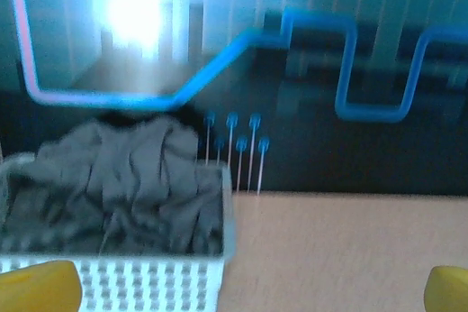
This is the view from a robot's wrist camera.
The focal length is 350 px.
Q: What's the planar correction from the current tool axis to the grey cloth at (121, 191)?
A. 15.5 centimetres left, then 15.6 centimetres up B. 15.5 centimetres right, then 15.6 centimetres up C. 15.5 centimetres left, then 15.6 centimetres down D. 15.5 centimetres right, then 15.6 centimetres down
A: C
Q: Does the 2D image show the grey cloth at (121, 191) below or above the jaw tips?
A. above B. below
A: A
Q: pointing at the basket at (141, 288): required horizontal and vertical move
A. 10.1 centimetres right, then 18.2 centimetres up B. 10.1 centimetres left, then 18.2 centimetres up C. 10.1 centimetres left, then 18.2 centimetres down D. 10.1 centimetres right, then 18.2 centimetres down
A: C
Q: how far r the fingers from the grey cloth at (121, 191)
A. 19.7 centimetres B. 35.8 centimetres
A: B
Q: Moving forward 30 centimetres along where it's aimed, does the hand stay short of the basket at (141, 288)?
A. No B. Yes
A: A
